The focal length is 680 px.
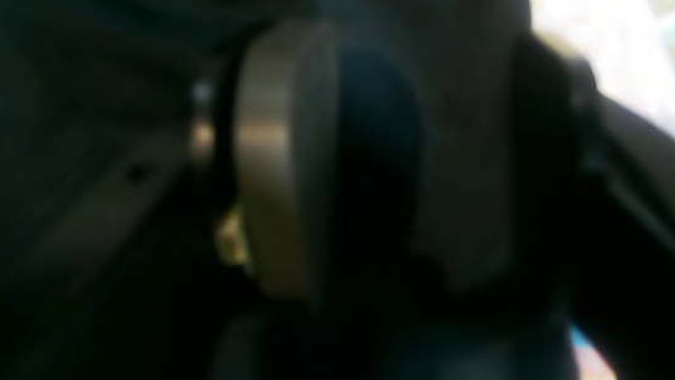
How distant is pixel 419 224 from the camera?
4.82 inches

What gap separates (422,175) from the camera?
0.121 metres

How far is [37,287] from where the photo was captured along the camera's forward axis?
69 mm

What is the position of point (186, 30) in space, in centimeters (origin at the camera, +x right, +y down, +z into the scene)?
(-2.8, -3.1, 13.0)

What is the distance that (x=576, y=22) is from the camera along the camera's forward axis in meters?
0.124

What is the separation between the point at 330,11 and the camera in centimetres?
12.1

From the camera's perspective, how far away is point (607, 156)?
8.5 centimetres

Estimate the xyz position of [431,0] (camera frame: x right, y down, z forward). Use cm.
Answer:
(1.7, -3.3, 11.6)

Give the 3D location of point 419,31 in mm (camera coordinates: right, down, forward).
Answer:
(15, -28, 117)

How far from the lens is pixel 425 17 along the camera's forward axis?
117 mm

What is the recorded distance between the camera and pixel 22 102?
0.141 metres

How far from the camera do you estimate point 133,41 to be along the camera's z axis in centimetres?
13.4
